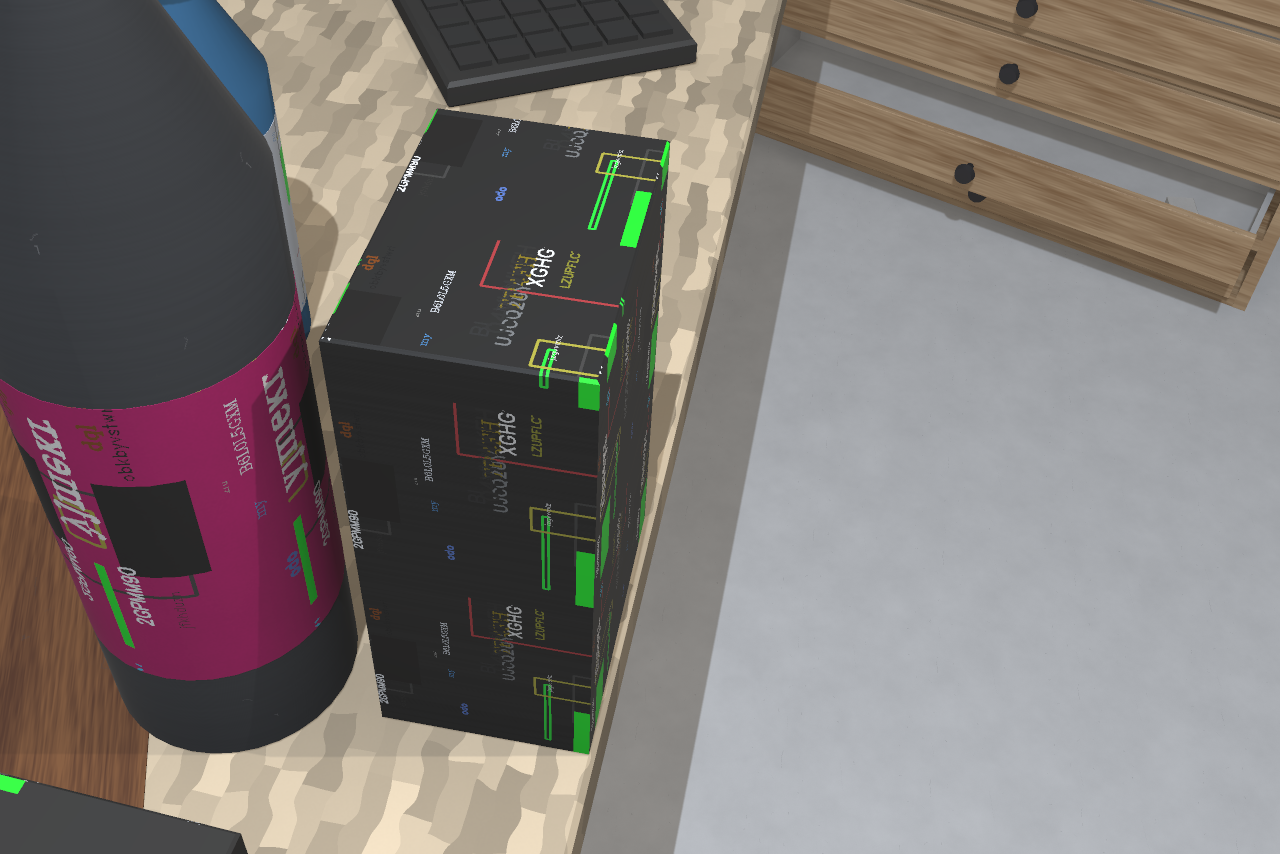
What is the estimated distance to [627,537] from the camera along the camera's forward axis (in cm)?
44.3

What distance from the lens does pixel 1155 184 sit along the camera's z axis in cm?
194.0

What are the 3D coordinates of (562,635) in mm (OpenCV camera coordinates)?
(-22, 58, 388)

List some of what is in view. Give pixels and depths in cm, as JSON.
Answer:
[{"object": "box", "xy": [501, 420], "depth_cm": 32.9}]

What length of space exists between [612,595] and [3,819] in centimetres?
18.1

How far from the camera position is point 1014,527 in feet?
5.418

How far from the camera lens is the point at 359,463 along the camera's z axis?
350mm

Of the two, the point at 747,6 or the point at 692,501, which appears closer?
the point at 747,6

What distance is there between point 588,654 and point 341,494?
0.486ft

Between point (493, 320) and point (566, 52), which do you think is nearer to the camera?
point (493, 320)

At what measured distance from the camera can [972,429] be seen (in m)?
1.761

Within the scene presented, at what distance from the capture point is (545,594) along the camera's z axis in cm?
37.5

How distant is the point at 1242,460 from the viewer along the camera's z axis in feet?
5.720

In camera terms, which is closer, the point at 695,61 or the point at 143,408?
the point at 143,408

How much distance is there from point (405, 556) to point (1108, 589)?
1.366 meters

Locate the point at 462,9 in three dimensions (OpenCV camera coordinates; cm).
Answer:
(-9.0, -21.3, 70.9)

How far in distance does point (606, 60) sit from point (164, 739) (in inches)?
15.75

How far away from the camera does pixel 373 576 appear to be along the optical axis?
0.384 meters
